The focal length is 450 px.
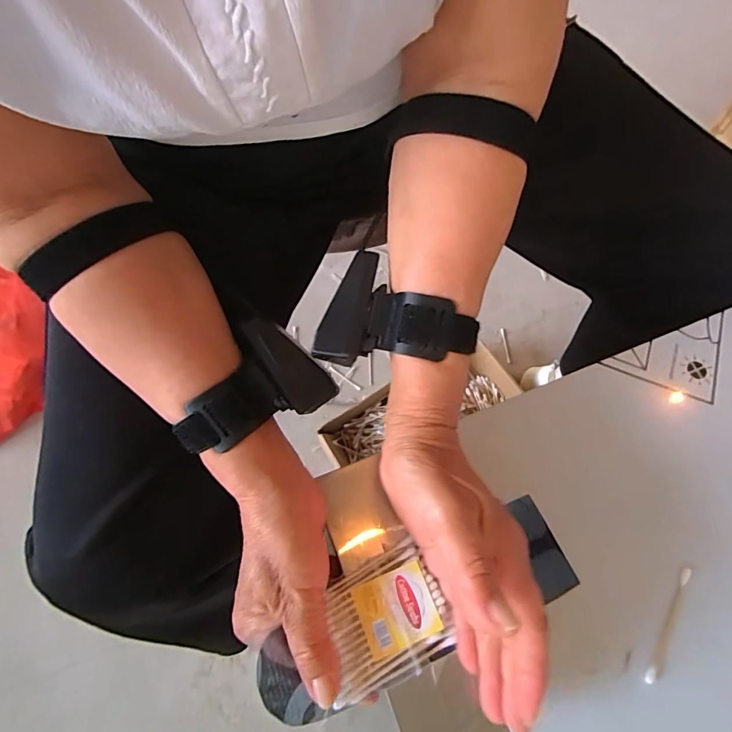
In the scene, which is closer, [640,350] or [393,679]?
[393,679]

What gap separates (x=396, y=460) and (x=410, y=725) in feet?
0.493

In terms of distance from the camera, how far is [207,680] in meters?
0.642

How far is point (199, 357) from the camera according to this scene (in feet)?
0.848

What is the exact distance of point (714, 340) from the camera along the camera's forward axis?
13.55 inches

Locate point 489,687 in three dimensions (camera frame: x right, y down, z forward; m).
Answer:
(0.067, 0.173, 0.241)

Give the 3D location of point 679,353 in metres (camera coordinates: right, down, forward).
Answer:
(0.237, -0.009, 0.339)

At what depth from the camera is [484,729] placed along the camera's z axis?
0.250 metres

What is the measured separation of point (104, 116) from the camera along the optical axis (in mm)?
194

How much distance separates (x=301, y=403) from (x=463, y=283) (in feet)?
0.397

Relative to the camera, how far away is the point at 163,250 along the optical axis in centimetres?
26.2

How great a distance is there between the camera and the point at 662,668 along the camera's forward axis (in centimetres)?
26.0

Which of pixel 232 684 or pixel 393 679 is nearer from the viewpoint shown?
pixel 393 679

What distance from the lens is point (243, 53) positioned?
0.576ft

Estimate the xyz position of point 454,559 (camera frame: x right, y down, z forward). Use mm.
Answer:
(41, 89, 207)

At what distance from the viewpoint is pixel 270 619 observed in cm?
24.3

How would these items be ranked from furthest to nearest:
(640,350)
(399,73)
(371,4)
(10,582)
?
(10,582)
(640,350)
(399,73)
(371,4)

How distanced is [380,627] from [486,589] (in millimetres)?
91

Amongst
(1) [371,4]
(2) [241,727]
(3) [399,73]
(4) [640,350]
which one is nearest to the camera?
(1) [371,4]

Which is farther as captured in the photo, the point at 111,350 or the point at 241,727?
the point at 241,727

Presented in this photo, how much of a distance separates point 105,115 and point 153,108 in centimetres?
2.3

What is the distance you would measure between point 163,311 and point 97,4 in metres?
0.137

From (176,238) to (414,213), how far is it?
0.145 meters
